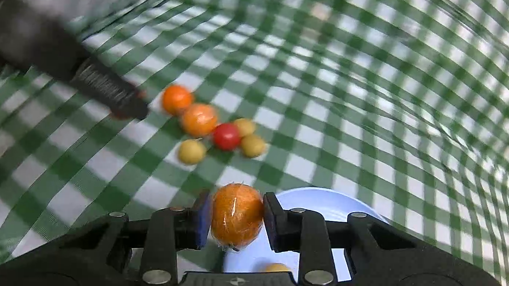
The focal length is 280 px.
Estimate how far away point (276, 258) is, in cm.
22.8
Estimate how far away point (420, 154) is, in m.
0.398
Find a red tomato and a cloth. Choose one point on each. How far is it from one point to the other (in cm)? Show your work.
Red tomato: pixel (225, 136), depth ≈ 30.7 cm
Cloth: pixel (346, 21), depth ≈ 49.4 cm
Offset in the image plane ≈ 32.5 cm
Depth offset = 49.4 - 30.7 = 18.7 cm
Straight-line distance = √(offset in the image plane² + depth offset²) = √(32.5² + 18.7²) = 37.5 cm
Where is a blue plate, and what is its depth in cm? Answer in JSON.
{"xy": [331, 204], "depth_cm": 27.2}
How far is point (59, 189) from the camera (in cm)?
21.4
